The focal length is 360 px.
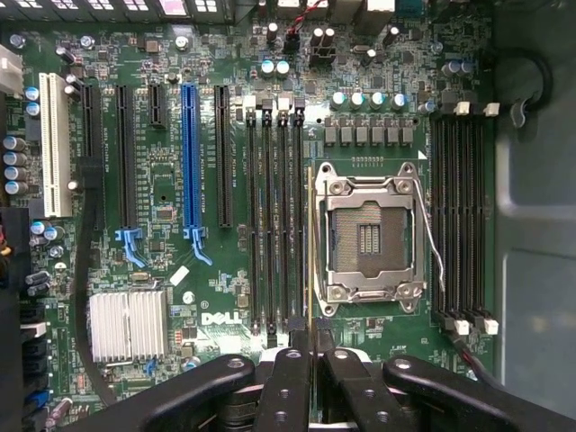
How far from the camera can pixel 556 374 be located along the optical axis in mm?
202

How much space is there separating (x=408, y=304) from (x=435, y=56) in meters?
0.172

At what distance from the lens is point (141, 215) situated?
229 mm

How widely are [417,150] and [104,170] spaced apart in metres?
0.207

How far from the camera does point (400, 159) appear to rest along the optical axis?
24.0 cm

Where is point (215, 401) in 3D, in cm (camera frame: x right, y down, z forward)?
(-1.9, 4.8, 9.4)

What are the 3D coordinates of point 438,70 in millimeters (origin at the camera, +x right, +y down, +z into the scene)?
(104, -103, 241)

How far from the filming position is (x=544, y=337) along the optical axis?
0.210m

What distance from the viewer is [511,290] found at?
9.28 inches

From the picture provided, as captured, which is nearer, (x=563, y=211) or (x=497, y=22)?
(x=563, y=211)

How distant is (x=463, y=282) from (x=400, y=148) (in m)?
0.101

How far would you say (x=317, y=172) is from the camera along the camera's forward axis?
23.6cm

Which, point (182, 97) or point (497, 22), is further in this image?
point (497, 22)

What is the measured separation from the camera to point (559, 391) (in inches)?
7.92

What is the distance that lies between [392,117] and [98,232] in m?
0.208

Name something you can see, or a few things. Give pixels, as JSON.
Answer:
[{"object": "ram", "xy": [311, 251]}]

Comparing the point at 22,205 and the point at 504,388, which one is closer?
the point at 22,205

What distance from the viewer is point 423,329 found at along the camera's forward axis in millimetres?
245
